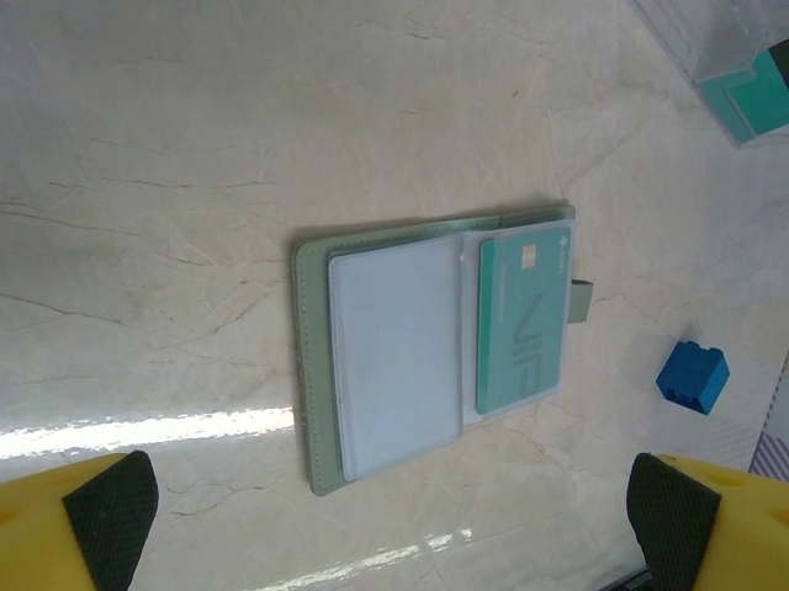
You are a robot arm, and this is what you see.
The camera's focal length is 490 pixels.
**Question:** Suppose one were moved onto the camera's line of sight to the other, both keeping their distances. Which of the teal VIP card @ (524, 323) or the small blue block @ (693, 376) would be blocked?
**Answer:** The small blue block.

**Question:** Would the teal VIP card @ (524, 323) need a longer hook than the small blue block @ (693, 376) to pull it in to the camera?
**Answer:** No.

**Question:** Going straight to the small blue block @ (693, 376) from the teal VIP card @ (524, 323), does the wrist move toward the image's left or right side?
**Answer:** Right.

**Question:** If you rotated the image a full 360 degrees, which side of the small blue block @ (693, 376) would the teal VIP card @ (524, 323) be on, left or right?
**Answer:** Left.

